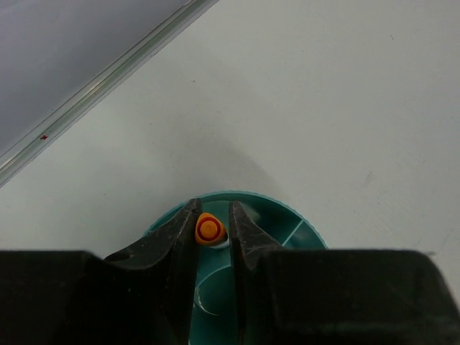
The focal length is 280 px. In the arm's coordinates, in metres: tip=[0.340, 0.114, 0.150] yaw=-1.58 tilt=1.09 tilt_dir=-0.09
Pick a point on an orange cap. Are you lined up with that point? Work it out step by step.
Orange cap: pixel (210, 229)
Where the gripper would land if lowered vertically: (199, 217)
Gap right in the image ≈ -0.004 m
Gap up in the image ≈ -0.012 m
Image right, in the arm's axes = (cos(yaw), sin(yaw)) = (cos(-1.58), sin(-1.58)) = (-0.009, -1.000)
Image up, in the arm's axes = (-sin(yaw), cos(yaw)) = (1.000, -0.009)
Move = gap right · image right + gap up · image up = -0.004 · (-0.009, -1.000) + (-0.012) · (1.000, -0.009) = (-0.012, 0.004) m
Target = tip + move = (0.340, 0.114) + (-0.012, 0.004) = (0.328, 0.118) m
Length of the move = √((-0.012)² + 0.004²) = 0.013 m
Lined up (within 0.02 m)? 0.013 < 0.02, so yes
